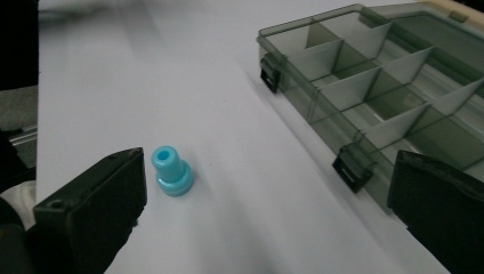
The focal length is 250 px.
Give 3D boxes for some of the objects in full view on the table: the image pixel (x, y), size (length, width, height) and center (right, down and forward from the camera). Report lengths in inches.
blue plastic plug: [174, 175]; [0.8, 0.8, 1.5]; [-1.9, 1.1, 6.9] in

